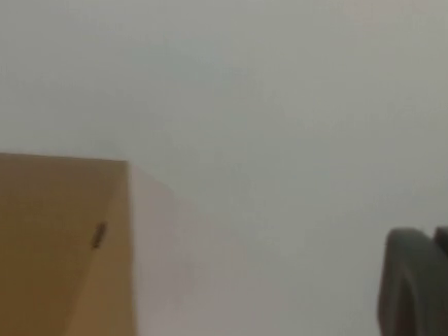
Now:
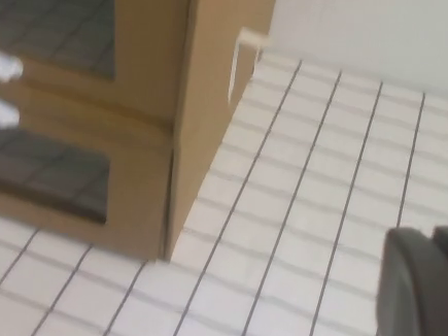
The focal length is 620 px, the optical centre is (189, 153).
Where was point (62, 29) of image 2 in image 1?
out of view
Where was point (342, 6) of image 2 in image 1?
[192, 304]
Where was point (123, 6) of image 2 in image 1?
out of view
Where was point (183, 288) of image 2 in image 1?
out of view
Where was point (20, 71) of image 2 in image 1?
out of view
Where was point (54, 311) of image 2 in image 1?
out of view
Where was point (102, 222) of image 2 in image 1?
out of view
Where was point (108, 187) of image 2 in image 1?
out of view
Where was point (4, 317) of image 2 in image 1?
out of view
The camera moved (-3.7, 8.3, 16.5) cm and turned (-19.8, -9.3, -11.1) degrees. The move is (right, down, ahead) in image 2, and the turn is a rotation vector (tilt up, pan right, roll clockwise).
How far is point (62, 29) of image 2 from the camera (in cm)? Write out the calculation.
In image 1: out of view, so can't triangulate
Estimated depth ≈ 41.0 cm
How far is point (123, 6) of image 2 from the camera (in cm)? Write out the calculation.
In image 1: out of view, so can't triangulate
Estimated depth ≈ 36.8 cm
